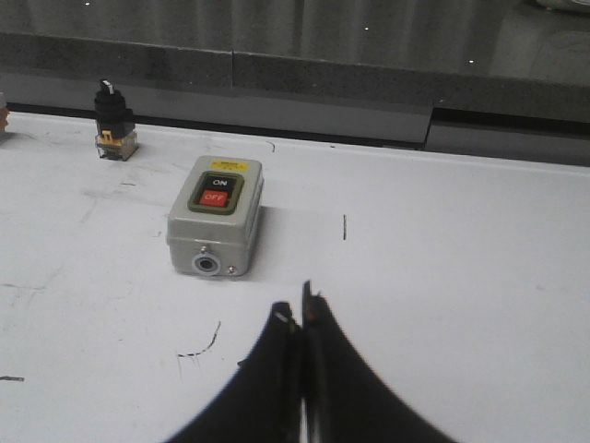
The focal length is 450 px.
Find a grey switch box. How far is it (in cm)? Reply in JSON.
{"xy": [216, 208], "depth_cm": 31.6}
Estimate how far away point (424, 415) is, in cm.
25.7
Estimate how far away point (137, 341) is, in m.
0.285
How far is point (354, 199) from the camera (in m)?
0.437
